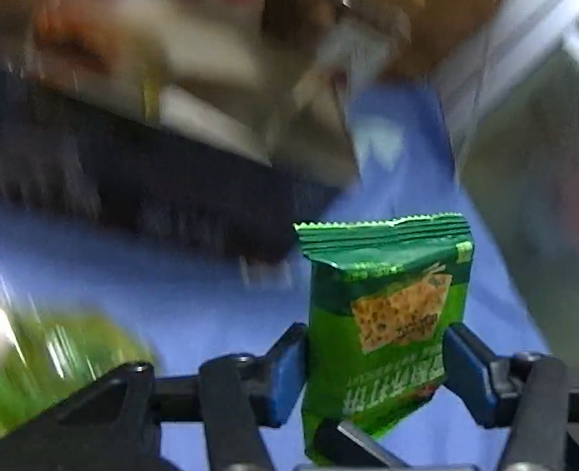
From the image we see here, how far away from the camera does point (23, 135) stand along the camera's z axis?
0.605 ft

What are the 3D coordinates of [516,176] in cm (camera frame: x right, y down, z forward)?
(28.3, -7.4, 54.5)

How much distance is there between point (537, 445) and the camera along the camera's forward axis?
60 mm

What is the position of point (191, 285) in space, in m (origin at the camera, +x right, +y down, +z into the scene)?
(-0.052, 0.026, 0.249)

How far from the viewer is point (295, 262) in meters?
0.305

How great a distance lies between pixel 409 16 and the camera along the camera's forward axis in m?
0.353

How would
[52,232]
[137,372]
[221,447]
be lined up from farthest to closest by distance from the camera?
[52,232] → [137,372] → [221,447]

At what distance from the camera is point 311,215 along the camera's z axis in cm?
25.5

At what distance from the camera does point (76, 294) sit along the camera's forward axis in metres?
0.207

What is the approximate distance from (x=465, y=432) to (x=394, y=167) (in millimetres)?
254

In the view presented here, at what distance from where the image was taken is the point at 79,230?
23.1cm

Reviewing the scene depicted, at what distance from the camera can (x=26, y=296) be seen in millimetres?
190

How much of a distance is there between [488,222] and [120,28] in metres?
0.496

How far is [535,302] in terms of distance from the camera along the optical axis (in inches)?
20.90

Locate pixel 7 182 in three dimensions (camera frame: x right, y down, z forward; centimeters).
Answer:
(-13.9, -2.4, 20.1)

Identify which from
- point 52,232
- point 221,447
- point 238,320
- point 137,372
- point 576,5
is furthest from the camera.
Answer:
point 576,5

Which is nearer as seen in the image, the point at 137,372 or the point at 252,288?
the point at 137,372

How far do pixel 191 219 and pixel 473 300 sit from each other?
264mm

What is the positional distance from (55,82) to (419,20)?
1.377 ft

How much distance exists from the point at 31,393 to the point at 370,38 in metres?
0.333

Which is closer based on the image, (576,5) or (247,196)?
(247,196)

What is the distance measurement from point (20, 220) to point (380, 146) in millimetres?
336

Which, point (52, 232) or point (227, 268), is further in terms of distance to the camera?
point (227, 268)
